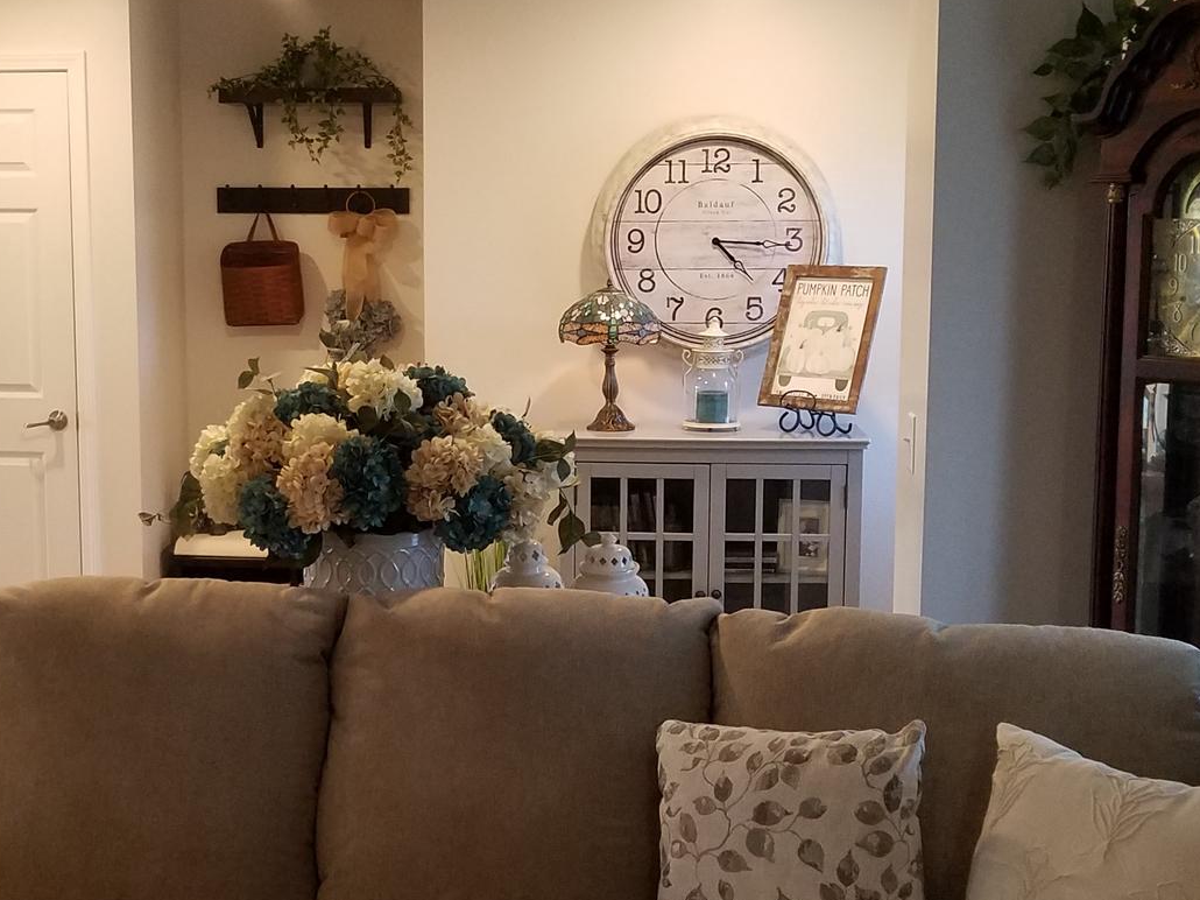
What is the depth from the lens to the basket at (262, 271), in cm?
601.9
